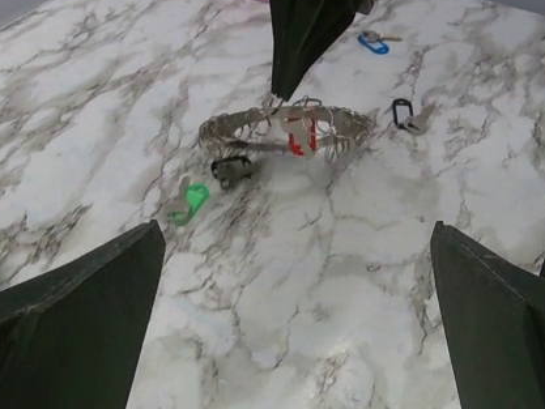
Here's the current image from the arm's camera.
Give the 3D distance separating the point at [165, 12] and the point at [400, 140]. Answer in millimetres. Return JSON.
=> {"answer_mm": 385}
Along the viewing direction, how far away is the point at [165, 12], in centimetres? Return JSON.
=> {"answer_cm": 69.8}
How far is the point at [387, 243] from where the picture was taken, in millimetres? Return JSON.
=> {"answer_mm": 439}
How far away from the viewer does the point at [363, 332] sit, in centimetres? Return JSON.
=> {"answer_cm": 39.0}
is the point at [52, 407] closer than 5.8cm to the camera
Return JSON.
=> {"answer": false}
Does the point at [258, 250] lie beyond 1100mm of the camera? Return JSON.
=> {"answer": false}
